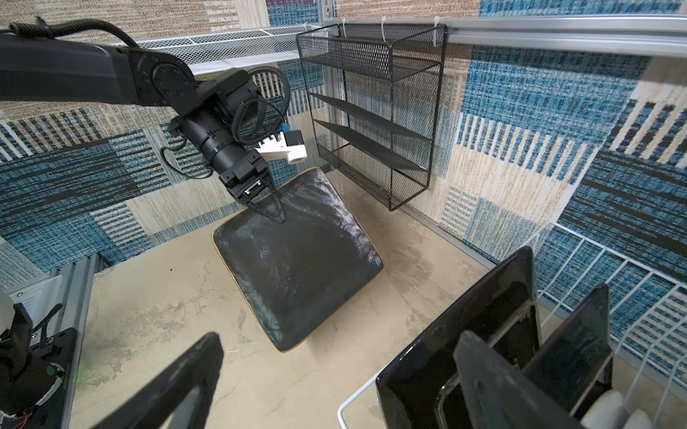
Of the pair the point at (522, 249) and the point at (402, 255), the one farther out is the point at (402, 255).
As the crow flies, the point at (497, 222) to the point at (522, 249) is 28.6cm.
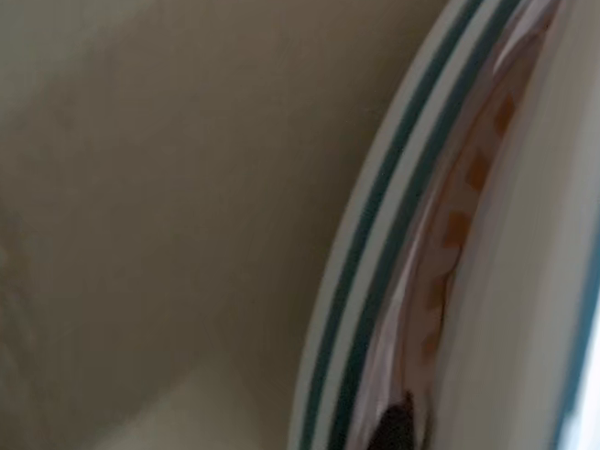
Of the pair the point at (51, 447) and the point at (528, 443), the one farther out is the point at (51, 447).
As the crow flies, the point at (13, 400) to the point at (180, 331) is 2.2cm.
